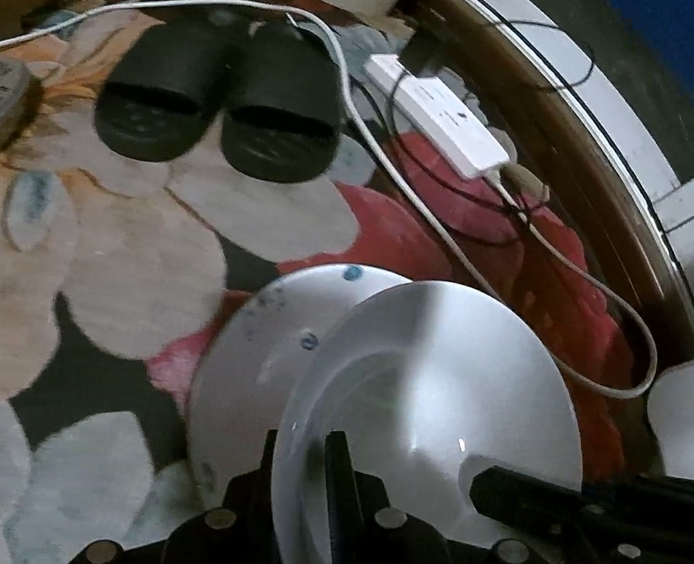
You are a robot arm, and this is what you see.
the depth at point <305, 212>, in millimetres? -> 295 millimetres
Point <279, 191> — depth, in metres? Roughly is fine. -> 0.29 metres
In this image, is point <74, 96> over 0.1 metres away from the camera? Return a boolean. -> true
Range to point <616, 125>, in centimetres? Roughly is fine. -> 42 centimetres
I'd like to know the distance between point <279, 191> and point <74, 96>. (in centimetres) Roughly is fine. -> 21 centimetres
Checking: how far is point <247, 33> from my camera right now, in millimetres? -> 348 millimetres
